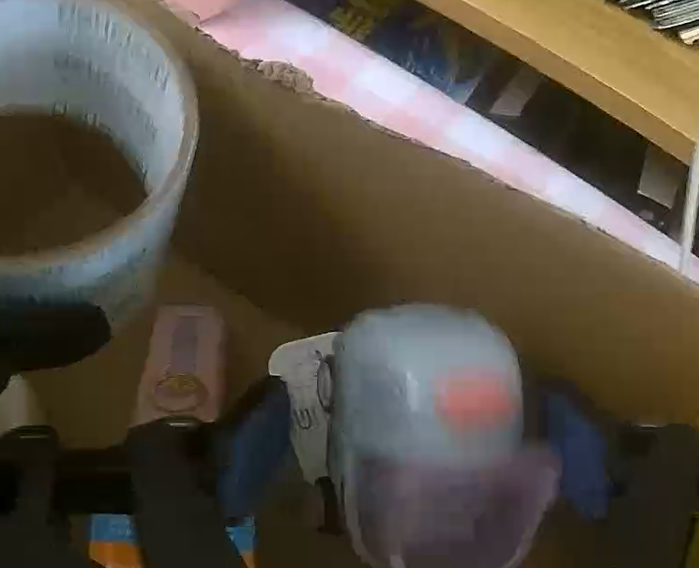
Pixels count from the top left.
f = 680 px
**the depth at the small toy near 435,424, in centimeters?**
11.4 cm.

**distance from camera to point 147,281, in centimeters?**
Roughly 15.2 cm from the viewpoint.

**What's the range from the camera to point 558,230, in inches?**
It's 5.7 in away.

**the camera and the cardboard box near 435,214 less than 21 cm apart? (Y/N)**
Y

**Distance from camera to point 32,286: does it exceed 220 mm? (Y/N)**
N

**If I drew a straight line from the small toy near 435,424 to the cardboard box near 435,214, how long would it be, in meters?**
I'd say 0.061 m.

